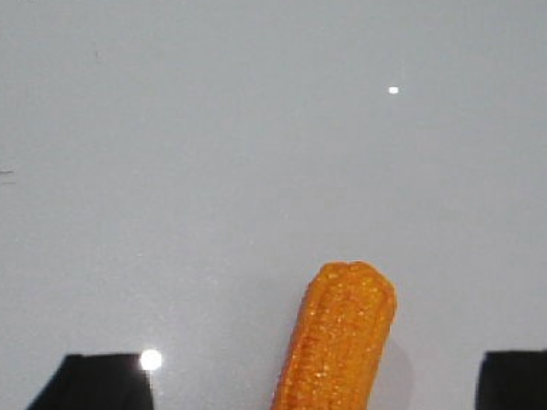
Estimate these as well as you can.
range offset the point at (260, 17) behind the point at (267, 110): 8.1 centimeters
straight-line distance the point at (260, 17) to the point at (264, 365): 32.2 centimeters
deeper of the point at (330, 296) and the point at (166, 210): the point at (166, 210)
lens-to-point at (120, 315) distance: 38.2 centimeters
sensor-to-point at (213, 92) distance: 51.5 centimeters
depth of the point at (264, 365): 36.0 centimeters
